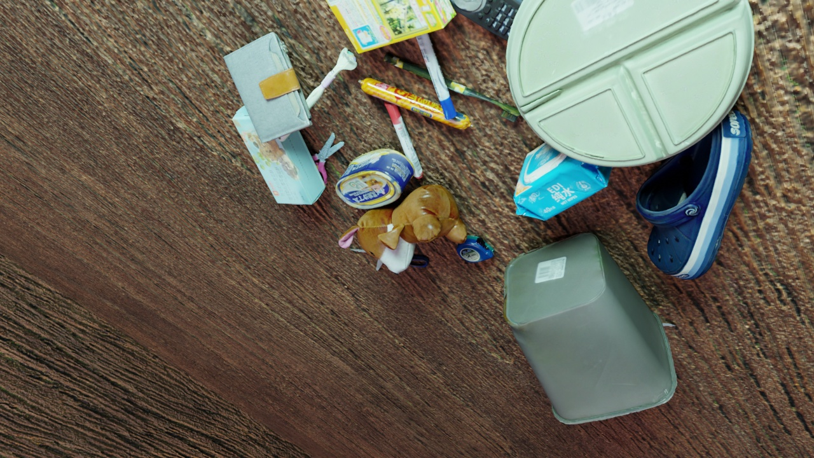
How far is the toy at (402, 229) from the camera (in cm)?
92.8
